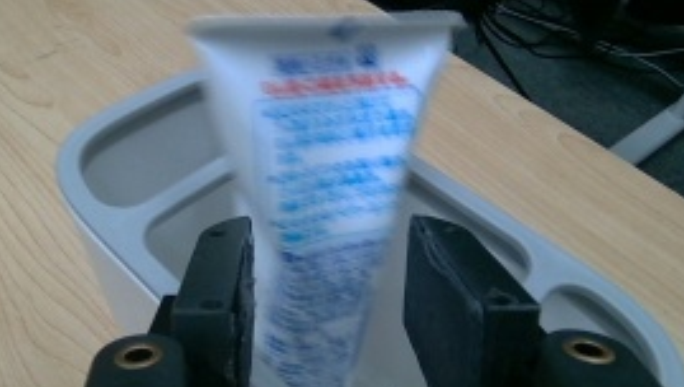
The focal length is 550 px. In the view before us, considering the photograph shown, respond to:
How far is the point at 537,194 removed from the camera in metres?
0.32

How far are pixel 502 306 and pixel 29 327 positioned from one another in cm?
21.7

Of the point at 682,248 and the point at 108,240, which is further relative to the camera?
the point at 682,248

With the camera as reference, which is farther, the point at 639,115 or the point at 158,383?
the point at 639,115

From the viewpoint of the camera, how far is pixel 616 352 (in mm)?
69

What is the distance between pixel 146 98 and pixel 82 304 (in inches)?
4.62

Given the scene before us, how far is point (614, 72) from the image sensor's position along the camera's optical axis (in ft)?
5.79

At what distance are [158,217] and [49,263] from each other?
14.5 centimetres

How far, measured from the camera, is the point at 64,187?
13.0cm

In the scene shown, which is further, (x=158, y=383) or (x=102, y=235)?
(x=102, y=235)

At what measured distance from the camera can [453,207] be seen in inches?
6.03

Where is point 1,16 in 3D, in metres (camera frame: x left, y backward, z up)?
(0.233, -0.360, 0.121)

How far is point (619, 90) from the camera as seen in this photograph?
1.70 meters

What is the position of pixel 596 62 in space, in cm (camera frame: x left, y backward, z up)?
(-76.8, -178.8, 39.7)

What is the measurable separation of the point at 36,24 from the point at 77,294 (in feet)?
0.73

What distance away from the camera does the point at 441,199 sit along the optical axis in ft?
0.51

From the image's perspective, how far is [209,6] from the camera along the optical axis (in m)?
0.40

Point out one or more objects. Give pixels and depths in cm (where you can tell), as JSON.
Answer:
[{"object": "white toothpaste tube", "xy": [326, 133]}, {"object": "grey holder", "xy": [130, 146], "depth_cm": 15.7}]
